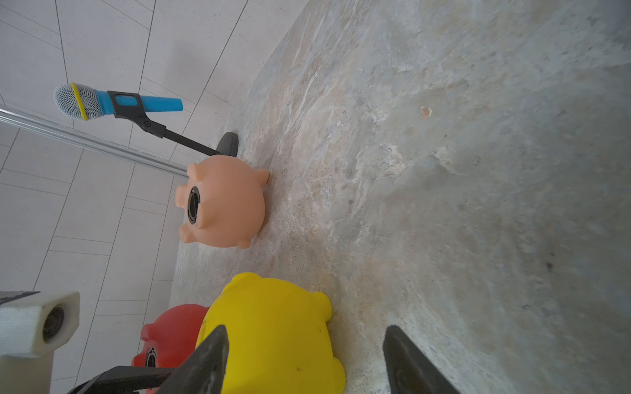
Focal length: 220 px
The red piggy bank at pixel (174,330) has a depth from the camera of 11in.
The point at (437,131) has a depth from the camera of 6in.
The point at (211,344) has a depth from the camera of 3in.
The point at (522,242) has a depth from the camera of 5in.
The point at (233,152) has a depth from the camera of 19in.
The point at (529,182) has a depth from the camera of 5in.
